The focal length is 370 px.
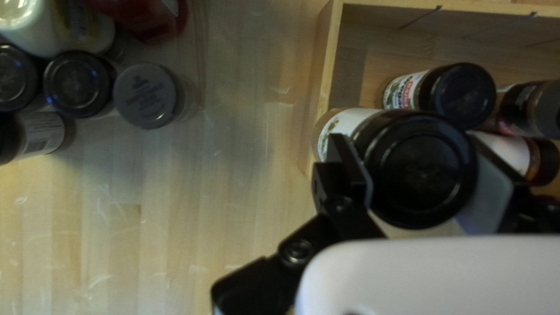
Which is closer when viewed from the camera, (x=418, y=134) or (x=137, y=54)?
(x=418, y=134)

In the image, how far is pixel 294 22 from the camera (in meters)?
0.343

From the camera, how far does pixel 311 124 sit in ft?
1.084

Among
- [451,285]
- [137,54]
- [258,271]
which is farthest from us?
[137,54]

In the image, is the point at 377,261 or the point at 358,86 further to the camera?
the point at 358,86

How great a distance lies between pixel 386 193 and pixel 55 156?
320 millimetres

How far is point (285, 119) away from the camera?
355 mm

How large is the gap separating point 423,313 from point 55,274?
0.383 m

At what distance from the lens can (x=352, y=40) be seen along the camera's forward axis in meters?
0.343

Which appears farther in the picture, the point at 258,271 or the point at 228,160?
the point at 228,160

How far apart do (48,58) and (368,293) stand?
24.7 cm

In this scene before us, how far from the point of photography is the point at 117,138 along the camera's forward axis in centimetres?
34.0

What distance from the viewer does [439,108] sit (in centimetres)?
24.9

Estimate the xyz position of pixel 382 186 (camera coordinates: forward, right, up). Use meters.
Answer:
(0.141, 0.038, -0.011)

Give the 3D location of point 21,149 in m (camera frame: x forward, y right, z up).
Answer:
(0.248, -0.182, 0.006)

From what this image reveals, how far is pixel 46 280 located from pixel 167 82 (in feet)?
0.859

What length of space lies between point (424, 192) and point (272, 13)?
25.5 cm

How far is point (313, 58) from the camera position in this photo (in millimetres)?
344

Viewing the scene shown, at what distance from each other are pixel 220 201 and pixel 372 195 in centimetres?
23.8

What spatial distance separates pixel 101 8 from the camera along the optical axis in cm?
21.8

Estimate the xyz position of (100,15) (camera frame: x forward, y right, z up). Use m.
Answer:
(0.267, -0.135, 0.107)

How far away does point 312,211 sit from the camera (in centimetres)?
37.0

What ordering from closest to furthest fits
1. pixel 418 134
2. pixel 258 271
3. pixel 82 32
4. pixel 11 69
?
pixel 258 271 → pixel 418 134 → pixel 11 69 → pixel 82 32
